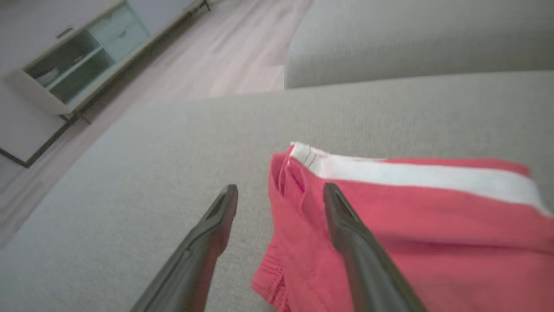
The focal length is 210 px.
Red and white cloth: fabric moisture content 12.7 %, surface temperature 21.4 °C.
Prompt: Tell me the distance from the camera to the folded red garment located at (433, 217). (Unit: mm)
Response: 99

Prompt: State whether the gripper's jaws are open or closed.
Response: The gripper's jaws are open.

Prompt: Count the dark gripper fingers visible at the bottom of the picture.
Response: Two gripper fingers

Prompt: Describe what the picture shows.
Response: Two dark gripper fingers reach toward a red and white piece of cloth on a grey sofa-like surface, with a white cabinet and a light wood-look floor in the background.

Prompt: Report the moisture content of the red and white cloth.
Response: 12.7 %

